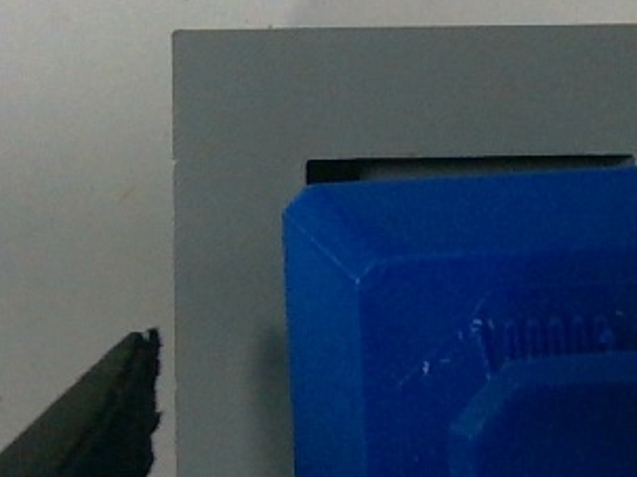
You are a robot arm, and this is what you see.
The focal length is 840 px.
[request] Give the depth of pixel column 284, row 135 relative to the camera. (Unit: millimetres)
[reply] Maybe 127 mm.
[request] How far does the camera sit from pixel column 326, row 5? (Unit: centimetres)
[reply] It's 20.3 cm away.
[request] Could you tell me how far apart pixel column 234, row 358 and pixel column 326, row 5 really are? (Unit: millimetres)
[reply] ~106 mm
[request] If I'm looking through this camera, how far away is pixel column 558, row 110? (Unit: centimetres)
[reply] About 12.4 cm.
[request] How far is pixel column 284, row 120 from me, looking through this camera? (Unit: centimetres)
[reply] Close to 12.7 cm.
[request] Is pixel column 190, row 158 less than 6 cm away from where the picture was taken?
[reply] No.
